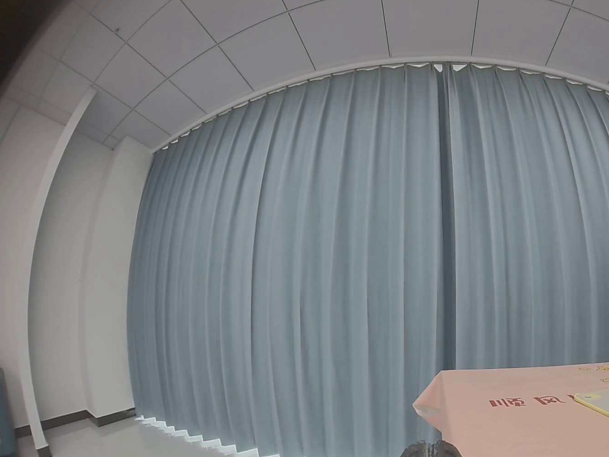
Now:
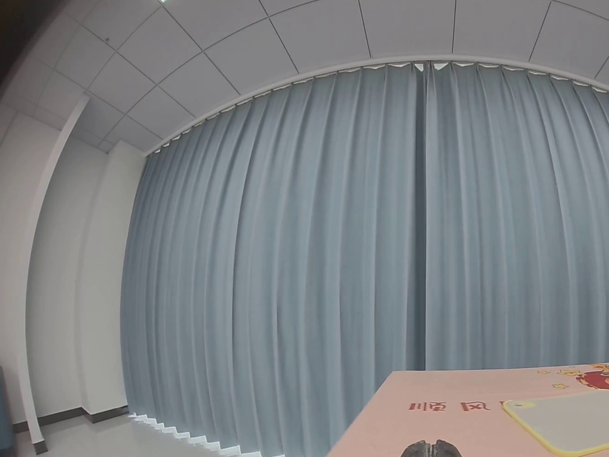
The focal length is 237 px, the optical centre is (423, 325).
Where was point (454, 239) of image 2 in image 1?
[481, 240]
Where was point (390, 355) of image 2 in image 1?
[418, 354]
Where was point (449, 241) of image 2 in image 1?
[476, 242]
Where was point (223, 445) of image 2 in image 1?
[239, 448]
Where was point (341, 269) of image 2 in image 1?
[367, 269]
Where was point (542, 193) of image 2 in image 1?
[563, 196]
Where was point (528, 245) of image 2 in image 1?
[551, 247]
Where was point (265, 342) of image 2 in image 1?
[287, 343]
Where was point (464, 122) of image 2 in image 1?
[486, 124]
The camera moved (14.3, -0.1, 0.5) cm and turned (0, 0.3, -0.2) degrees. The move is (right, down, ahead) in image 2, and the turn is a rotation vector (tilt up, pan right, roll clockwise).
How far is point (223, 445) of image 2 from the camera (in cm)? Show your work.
Same point in image 1: (239, 448)
Lens distortion: too large to triangulate
Estimated depth ≈ 129.7 cm
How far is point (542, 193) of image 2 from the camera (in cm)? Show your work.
Same point in image 1: (563, 196)
Lens distortion: too large to triangulate
Estimated depth ≈ 119.2 cm
